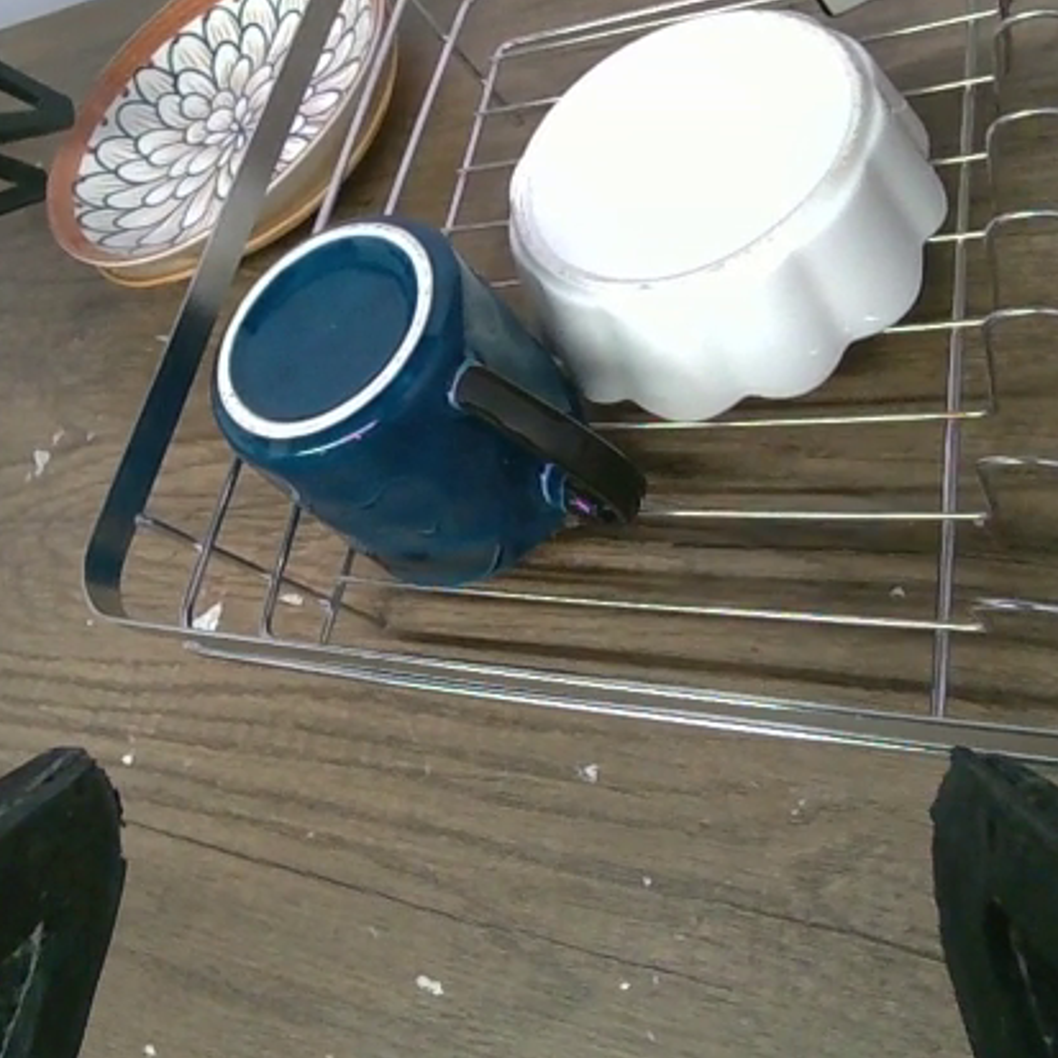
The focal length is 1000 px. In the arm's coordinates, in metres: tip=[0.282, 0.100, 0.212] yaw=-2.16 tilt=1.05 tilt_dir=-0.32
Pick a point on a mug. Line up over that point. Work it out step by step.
Mug: pixel (380, 382)
Going straight down, the gripper lands at: (866, 967)
Offset right in the image ≈ -0.079 m
Offset up in the image ≈ 0.127 m
Image right, in the arm's axes = (cos(yaw), sin(yaw)) = (cos(-2.16), sin(-2.16)) = (-0.556, -0.831)
Image up, in the arm's axes = (-sin(yaw), cos(yaw)) = (0.831, -0.556)
Move = offset right × image right + offset up × image up = -0.079 × (-0.556, -0.831) + 0.127 × (0.831, -0.556) = (0.149, -0.005) m
New position = tip + move = (0.282, 0.100) + (0.149, -0.005) = (0.431, 0.095) m
Distance to move = √(0.149² + (-0.005)²) = 0.149 m
Lined up to begin with (within 0.02 m)? 0.149 ≥ 0.02, so no
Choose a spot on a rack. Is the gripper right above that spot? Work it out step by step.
Rack: pixel (951, 549)
Going straight down, the gripper lands at: (866, 967)
Offset right in the image ≈ 0.043 m
Offset up in the image ≈ 0.103 m
Image right, in the arm's axes = (cos(yaw), sin(yaw)) = (cos(-2.16), sin(-2.16)) = (-0.556, -0.831)
Image up, in the arm's axes = (-sin(yaw), cos(yaw)) = (0.831, -0.556)
Move = offset right × image right + offset up × image up = 0.043 × (-0.556, -0.831) + 0.103 × (0.831, -0.556) = (0.062, -0.093) m
New position = tip + move = (0.282, 0.100) + (0.062, -0.093) = (0.344, 0.007) m
Distance to move = √(0.062² + (-0.093)²) = 0.112 m
Lined up (within 0.02 m)? 0.112 ≥ 0.02, so no
